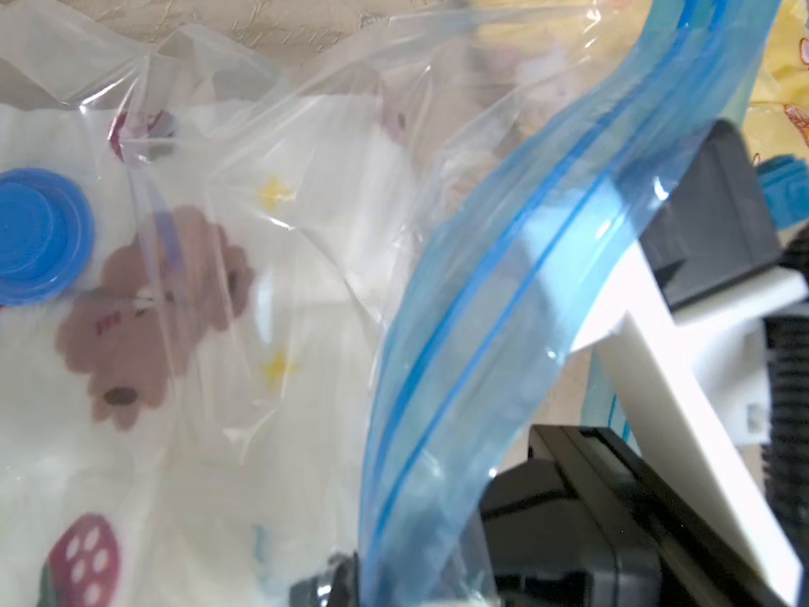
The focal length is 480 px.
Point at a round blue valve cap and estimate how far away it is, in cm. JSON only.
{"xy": [24, 221], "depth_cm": 19.0}
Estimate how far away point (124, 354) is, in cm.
20.7
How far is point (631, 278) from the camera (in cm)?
9.0
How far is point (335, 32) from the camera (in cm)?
29.7
